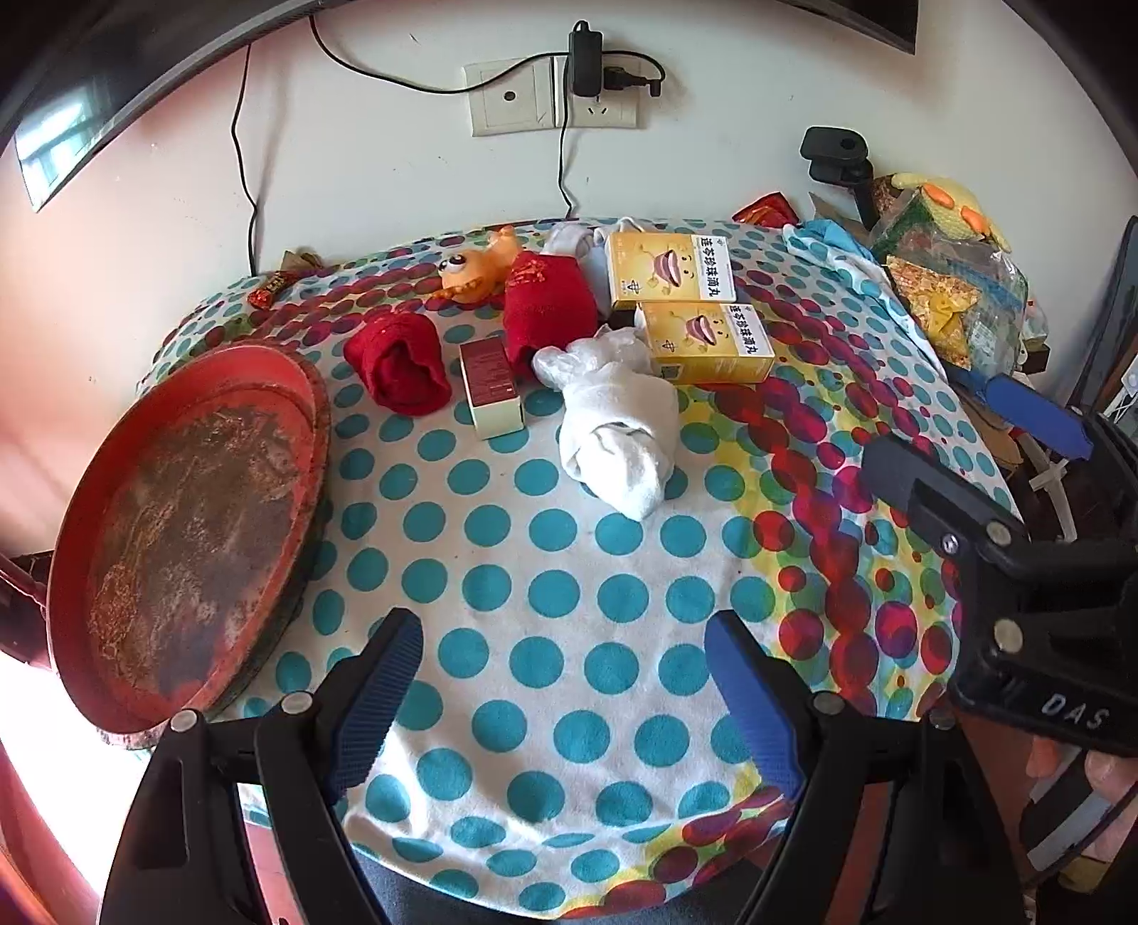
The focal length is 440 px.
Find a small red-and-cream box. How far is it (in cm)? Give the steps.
Location: (491, 392)
Opposite edges: (465, 394), (513, 382)
Size in pixels = sqrt((513 - 465)**2 + (394 - 382)**2) = 49 px
Actual size ~ 2.8 cm
Depth = focal length * actual size / size in pixels = 440 * 2.8 / 49 = 25.1 cm
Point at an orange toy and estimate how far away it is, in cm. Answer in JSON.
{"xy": [472, 270], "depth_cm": 29.8}
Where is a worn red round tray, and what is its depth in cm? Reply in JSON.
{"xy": [185, 526], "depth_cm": 22.7}
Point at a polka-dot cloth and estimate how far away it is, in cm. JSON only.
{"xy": [569, 569], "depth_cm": 21.0}
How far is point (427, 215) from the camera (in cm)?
39.1
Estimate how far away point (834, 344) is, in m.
0.299
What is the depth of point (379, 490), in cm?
23.8
